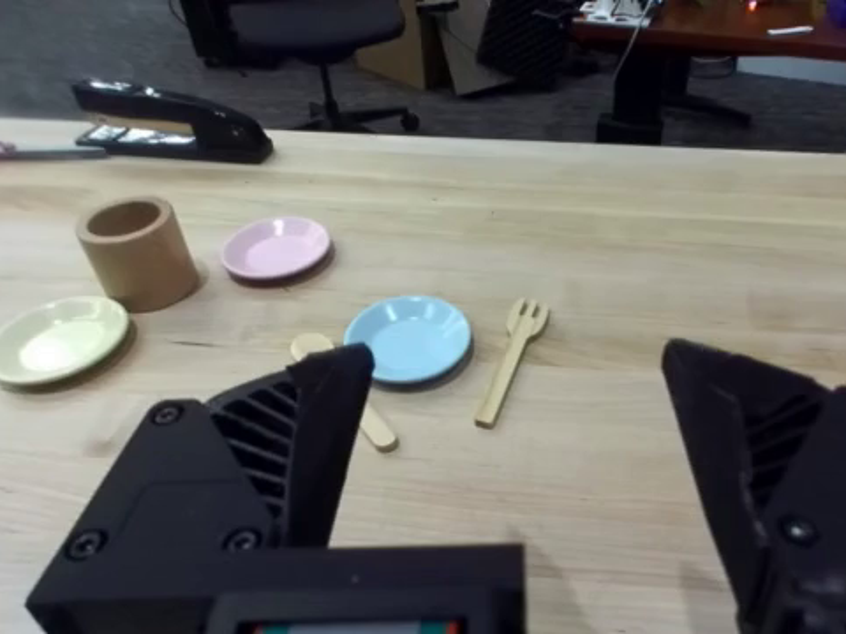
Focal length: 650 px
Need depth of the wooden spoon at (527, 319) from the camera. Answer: 42.9 centimetres
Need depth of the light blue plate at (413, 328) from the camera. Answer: 42.1 centimetres
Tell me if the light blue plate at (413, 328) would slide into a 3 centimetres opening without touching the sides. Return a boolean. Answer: false
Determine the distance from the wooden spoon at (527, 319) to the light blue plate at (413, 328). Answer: 7.6 centimetres
